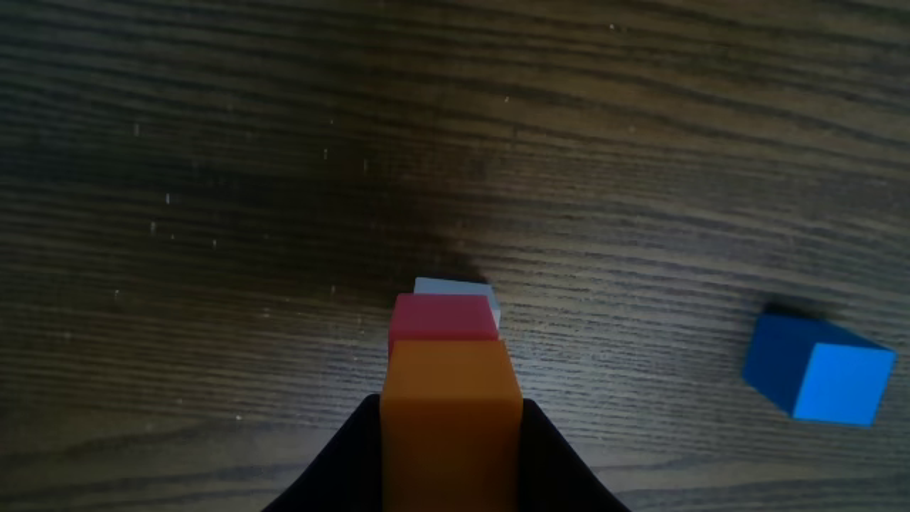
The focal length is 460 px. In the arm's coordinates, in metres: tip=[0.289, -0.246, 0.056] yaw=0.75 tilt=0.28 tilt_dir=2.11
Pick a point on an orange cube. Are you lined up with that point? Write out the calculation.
Orange cube: at (454, 425)
Spot straight below the gripper: (446, 426)
Gap right in the image ~ 0.001 m
Gap up in the image ~ 0.009 m
Image right, in the arm's axes = (cos(yaw), sin(yaw)) = (cos(0.75), sin(0.75)) = (0.732, 0.682)
Image up, in the arm's axes = (-sin(yaw), cos(yaw)) = (-0.682, 0.732)
Move = gap right * image right + gap up * image up = 0.001 * (0.732, 0.682) + 0.009 * (-0.682, 0.732) = (-0.005, 0.007) m
New position = tip + move = (0.289, -0.246) + (-0.005, 0.007) = (0.284, -0.239) m
Distance to move = sqrt((-0.005)**2 + 0.007**2) = 0.009 m
Lined up (within 0.02 m)? 0.009 < 0.02, so yes
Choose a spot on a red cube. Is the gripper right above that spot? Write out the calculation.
Red cube: at (444, 319)
Spot straight below the gripper: (446, 426)
Gap right in the image ~ 0.000 m
Gap up in the image ~ 0.018 m
Image right, in the arm's axes = (cos(yaw), sin(yaw)) = (cos(0.75), sin(0.75)) = (0.732, 0.682)
Image up, in the arm's axes = (-sin(yaw), cos(yaw)) = (-0.682, 0.732)
Move = gap right * image right + gap up * image up = 0.000 * (0.732, 0.682) + 0.018 * (-0.682, 0.732) = (-0.012, 0.013) m
New position = tip + move = (0.289, -0.246) + (-0.012, 0.013) = (0.277, -0.233) m
Distance to move = sqrt((-0.012)**2 + 0.013**2) = 0.018 m
Lined up (within 0.02 m)? 0.018 < 0.02, so yes
